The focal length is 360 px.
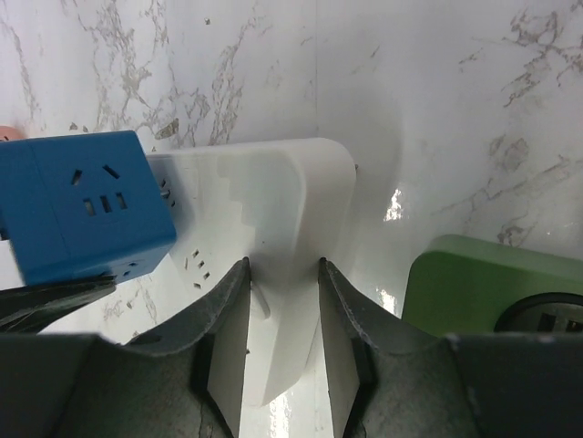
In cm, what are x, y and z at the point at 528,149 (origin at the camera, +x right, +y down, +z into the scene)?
(8.5, -2.5, 12.5)

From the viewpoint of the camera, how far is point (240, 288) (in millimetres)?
115

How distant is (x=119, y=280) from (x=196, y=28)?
5.84 inches

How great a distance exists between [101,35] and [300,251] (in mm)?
241

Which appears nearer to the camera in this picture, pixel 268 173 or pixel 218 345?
pixel 218 345

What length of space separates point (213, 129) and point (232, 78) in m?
0.031

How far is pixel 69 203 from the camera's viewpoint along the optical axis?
13.9cm

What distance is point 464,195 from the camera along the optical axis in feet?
0.457

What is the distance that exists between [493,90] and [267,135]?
0.105m

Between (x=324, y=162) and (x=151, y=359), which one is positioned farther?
(x=324, y=162)

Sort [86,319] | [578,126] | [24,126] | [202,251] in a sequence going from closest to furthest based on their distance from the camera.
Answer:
[578,126]
[202,251]
[86,319]
[24,126]

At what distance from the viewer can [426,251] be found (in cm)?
12.4

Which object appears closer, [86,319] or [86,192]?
[86,192]

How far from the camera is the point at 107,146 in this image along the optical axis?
6.16 inches

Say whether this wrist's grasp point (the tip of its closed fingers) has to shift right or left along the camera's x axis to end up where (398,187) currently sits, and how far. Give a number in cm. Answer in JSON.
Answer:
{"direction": "right", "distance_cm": 4.9}

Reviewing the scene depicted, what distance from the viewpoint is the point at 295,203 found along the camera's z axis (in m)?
0.127

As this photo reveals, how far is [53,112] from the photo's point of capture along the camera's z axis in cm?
31.8

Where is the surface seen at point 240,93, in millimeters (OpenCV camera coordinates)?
(-27, -69, 195)

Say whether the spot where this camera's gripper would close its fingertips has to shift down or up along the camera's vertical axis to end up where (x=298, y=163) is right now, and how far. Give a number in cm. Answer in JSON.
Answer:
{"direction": "up", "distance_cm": 4.0}

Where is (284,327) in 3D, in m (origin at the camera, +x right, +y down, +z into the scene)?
(-0.002, 0.047, 0.156)

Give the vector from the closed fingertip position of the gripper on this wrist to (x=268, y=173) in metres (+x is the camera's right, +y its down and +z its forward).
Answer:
(-0.006, -0.038, -0.017)

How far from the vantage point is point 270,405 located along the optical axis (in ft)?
0.701

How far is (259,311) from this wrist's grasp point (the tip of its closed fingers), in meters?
0.023

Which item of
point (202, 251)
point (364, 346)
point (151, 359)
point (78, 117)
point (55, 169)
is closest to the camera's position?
point (151, 359)

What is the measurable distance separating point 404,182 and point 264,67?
0.309 feet

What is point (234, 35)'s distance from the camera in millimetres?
192

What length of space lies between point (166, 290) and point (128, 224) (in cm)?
12.1
